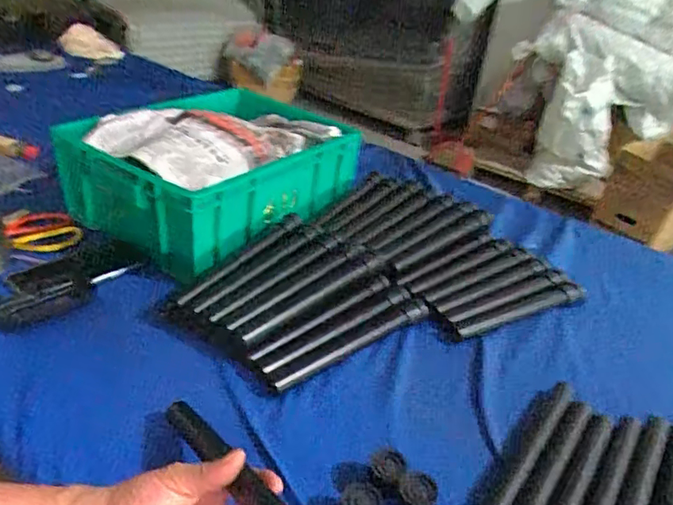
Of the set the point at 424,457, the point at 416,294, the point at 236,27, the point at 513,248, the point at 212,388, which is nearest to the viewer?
the point at 424,457

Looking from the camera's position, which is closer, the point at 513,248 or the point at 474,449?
the point at 474,449

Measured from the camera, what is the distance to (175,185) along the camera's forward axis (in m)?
0.637

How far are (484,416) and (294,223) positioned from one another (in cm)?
38.0

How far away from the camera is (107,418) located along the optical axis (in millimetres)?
590

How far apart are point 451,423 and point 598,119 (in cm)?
249.5

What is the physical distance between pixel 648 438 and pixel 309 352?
0.376 m

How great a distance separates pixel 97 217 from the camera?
29.33 inches

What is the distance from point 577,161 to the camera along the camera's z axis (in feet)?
8.114

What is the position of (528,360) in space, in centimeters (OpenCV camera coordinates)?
(24.9, 14.1, 67.3)

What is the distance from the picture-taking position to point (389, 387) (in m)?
0.587

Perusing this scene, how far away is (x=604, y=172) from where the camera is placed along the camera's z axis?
8.170ft

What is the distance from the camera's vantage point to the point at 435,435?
1.718 feet

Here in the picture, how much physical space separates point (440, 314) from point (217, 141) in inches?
15.39

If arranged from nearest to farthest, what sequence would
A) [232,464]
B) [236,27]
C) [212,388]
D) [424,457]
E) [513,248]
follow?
[232,464] → [424,457] → [212,388] → [513,248] → [236,27]

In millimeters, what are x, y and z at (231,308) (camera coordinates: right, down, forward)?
(-124, 67, 619)

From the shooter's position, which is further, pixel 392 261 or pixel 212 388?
pixel 392 261

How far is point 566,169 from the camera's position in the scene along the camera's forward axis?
253.3 centimetres

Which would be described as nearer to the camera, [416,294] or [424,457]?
[424,457]

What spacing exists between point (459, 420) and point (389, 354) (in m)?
0.118

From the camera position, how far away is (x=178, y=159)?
69.2 centimetres

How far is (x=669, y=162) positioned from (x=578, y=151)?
0.368m

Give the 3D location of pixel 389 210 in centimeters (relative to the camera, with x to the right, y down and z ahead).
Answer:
(8.9, -6.9, 89.0)
